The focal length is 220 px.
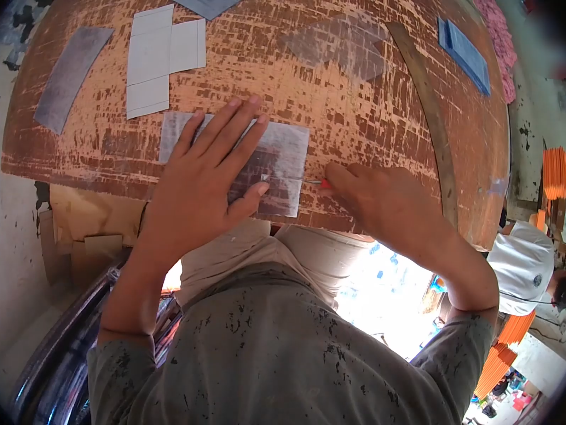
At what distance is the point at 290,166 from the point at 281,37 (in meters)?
0.169

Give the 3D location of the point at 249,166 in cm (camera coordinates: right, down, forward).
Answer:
(-3.7, -5.2, 24.0)

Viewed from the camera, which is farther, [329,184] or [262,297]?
[262,297]

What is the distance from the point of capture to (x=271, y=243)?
0.445 metres

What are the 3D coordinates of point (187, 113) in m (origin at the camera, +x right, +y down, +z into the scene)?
(-0.108, -0.113, 0.213)

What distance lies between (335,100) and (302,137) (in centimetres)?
6.8

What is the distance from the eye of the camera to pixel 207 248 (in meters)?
0.419

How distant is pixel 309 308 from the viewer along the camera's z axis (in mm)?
345

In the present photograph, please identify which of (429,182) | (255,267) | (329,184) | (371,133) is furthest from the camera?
(255,267)

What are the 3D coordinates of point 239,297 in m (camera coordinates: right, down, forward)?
(-0.071, 0.141, 0.336)

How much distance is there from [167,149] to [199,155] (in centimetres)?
5.1

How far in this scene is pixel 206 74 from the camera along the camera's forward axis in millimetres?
204

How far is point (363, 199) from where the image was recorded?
0.197m

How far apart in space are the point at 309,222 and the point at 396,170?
12.3 centimetres

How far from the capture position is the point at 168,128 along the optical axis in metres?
0.210

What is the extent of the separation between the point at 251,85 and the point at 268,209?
0.149 m

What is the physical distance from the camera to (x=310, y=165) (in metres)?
0.254

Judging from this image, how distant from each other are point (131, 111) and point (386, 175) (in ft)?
0.968

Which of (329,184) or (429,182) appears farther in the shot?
(429,182)

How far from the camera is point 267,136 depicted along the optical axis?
0.236 m

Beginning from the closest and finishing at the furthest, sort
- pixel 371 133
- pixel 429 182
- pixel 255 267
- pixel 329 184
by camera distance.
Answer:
pixel 329 184
pixel 371 133
pixel 429 182
pixel 255 267

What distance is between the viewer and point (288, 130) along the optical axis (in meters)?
0.235
